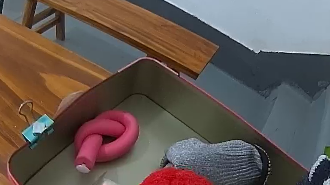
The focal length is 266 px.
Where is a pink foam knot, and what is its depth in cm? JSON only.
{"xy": [106, 139], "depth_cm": 24.5}
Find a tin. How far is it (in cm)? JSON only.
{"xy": [102, 87], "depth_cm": 22.5}
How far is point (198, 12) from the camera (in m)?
1.438
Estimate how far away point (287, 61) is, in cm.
135.1
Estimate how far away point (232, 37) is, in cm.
143.5
